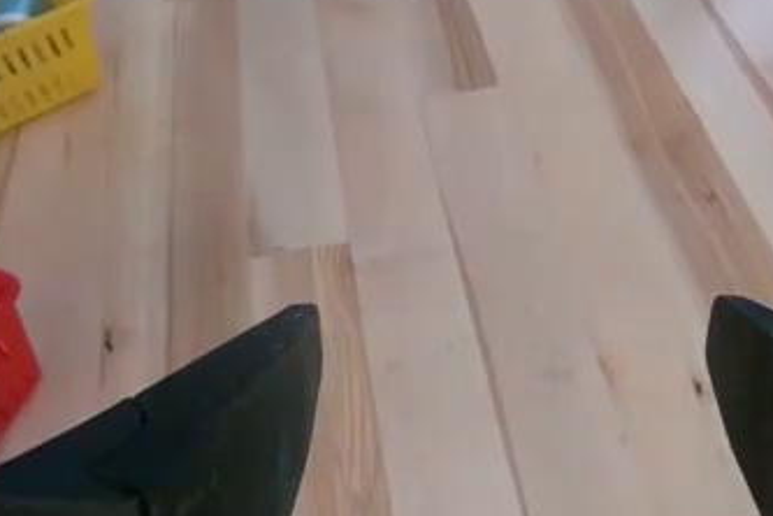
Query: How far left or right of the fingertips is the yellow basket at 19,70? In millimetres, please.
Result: Left: 217 mm.
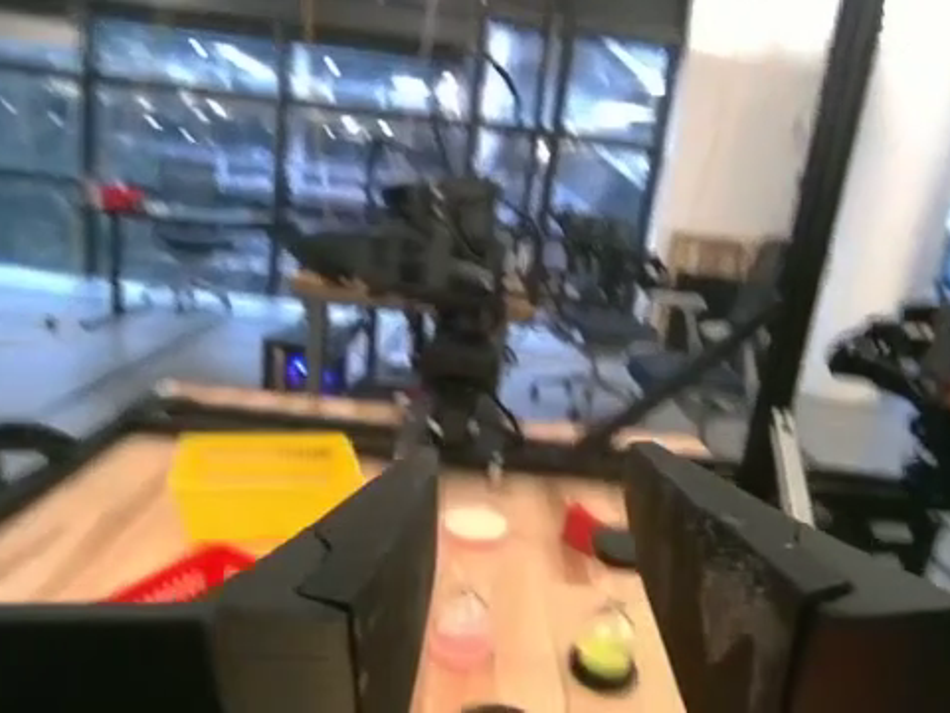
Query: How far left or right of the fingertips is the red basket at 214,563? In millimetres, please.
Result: Left: 188 mm.
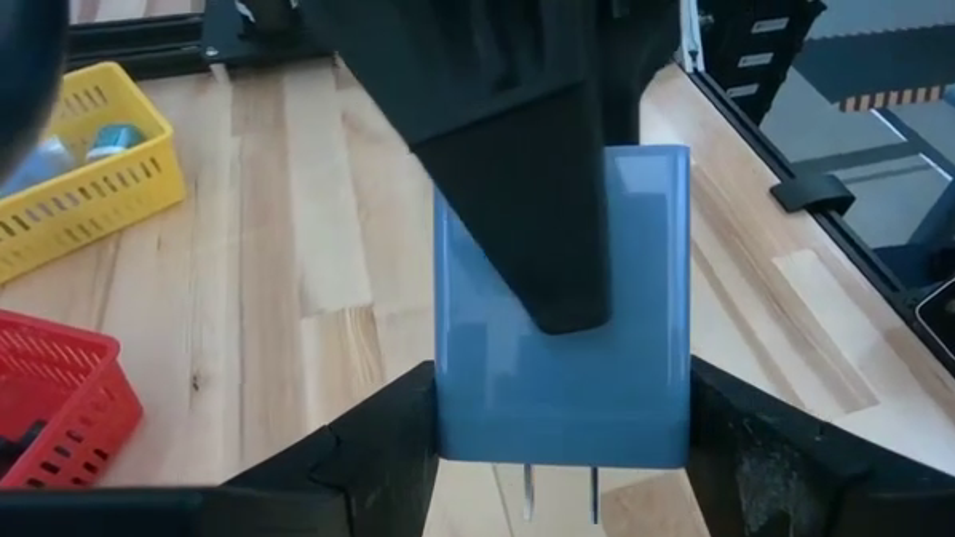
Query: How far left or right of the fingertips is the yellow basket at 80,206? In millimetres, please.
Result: Left: 280 mm.
